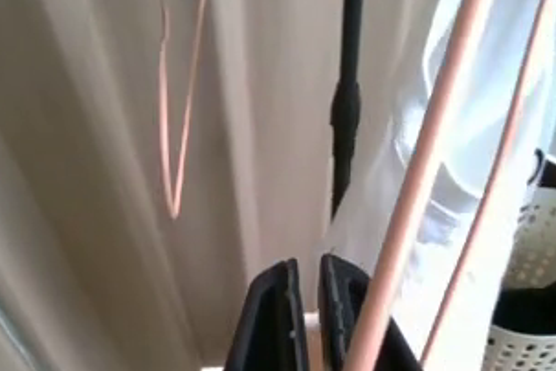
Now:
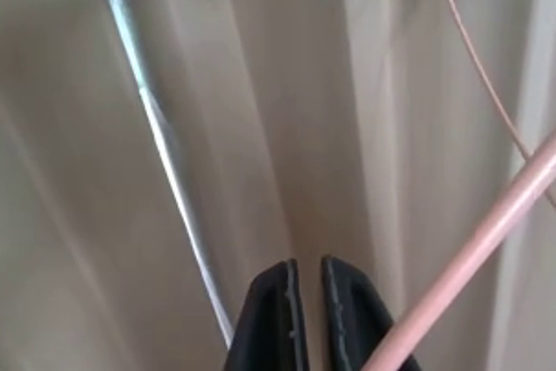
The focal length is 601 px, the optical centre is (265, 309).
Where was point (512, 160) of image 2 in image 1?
[221, 65]
